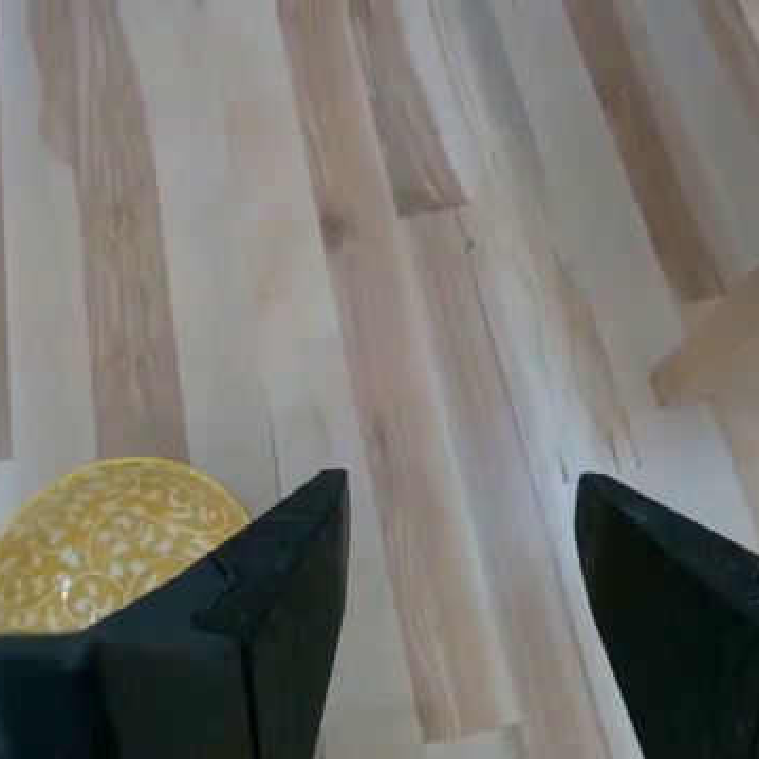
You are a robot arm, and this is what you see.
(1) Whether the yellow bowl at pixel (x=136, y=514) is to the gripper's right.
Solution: No
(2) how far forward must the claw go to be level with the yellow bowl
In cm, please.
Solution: About 17.2 cm
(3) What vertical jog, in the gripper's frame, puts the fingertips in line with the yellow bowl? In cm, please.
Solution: Down: 10.7 cm
